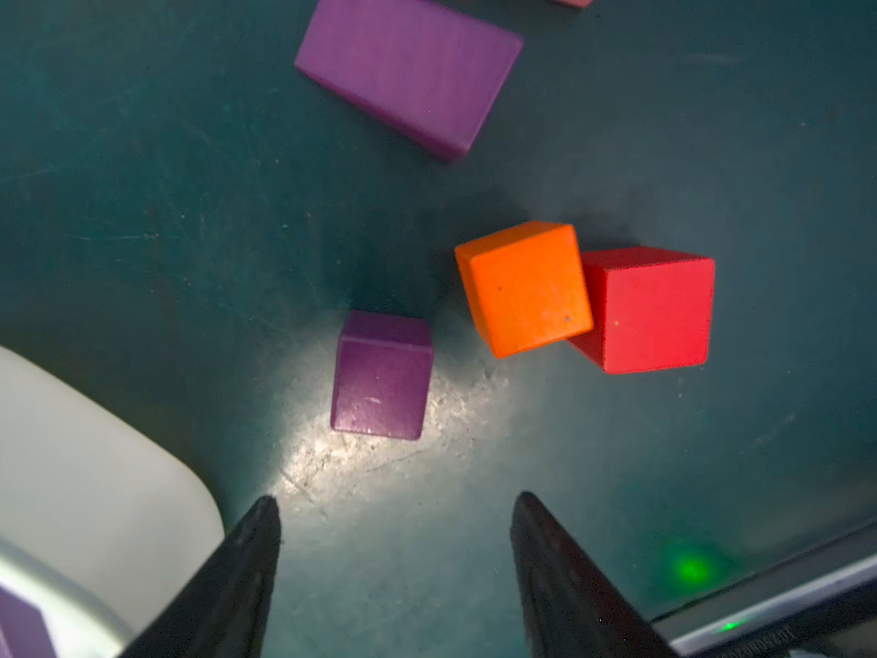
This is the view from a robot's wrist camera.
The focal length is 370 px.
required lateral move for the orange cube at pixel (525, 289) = right
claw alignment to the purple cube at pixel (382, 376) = left 2 millimetres; up 23 millimetres
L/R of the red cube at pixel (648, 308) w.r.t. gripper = right
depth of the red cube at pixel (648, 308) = 104 millimetres
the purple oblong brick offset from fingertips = right 5 millimetres; up 97 millimetres; forward 58 millimetres
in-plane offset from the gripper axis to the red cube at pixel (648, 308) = right 73 millimetres; up 42 millimetres
